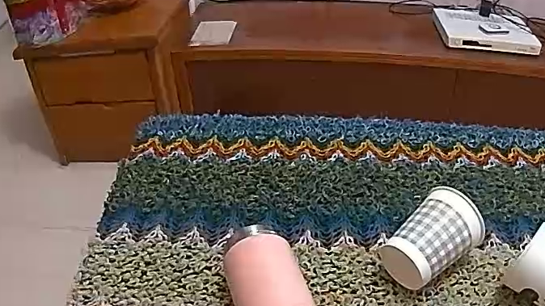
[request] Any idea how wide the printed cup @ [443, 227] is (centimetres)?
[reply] About 5.9 centimetres
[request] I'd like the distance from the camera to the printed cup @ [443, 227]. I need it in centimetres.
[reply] About 44.2 centimetres
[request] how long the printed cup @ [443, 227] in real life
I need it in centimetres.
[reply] About 10.4 centimetres
